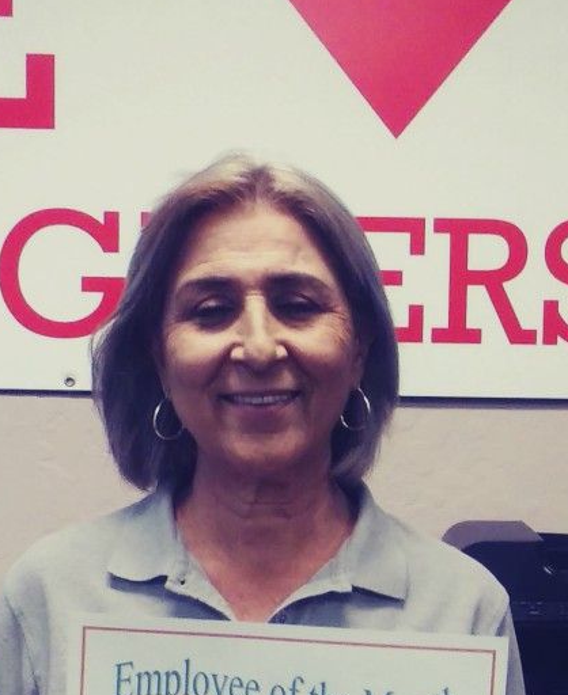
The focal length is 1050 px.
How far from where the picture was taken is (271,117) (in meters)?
1.64

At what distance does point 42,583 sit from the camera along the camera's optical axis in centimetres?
89

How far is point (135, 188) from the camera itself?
1639 millimetres

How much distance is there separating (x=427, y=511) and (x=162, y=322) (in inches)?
31.8

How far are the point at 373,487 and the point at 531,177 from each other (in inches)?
21.2

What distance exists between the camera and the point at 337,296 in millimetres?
953

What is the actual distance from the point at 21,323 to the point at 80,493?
28 centimetres

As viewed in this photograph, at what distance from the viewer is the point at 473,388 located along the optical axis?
1653 mm

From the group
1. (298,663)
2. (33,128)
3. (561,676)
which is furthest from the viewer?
(33,128)

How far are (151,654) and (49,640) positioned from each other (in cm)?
12

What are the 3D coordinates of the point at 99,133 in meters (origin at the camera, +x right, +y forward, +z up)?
(-0.28, 1.63, 0.32)

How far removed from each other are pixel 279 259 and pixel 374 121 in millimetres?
778

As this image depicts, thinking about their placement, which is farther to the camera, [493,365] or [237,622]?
[493,365]

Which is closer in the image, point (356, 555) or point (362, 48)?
point (356, 555)

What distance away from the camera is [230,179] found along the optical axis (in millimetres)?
954

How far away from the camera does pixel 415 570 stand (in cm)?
93

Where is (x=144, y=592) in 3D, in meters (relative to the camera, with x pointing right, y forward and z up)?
(-0.12, 0.90, -0.21)

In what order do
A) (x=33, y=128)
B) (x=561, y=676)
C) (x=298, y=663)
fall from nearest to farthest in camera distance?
1. (x=298, y=663)
2. (x=561, y=676)
3. (x=33, y=128)

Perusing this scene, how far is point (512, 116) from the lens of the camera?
1.66 metres

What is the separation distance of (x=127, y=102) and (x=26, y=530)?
677 mm

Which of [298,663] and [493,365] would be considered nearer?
[298,663]

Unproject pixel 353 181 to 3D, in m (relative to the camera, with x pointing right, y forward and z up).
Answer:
(0.11, 1.65, 0.25)

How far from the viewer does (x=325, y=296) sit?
37.0 inches
